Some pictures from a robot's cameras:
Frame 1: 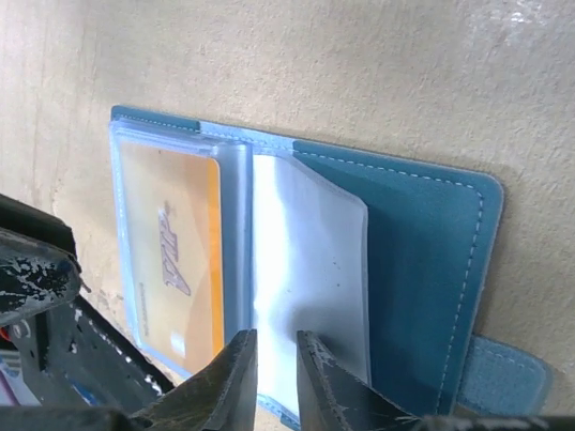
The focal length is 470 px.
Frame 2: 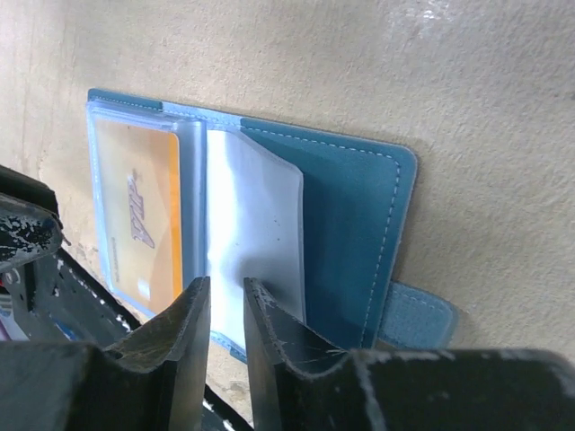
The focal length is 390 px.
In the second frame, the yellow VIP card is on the left.
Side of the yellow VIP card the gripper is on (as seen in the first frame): right
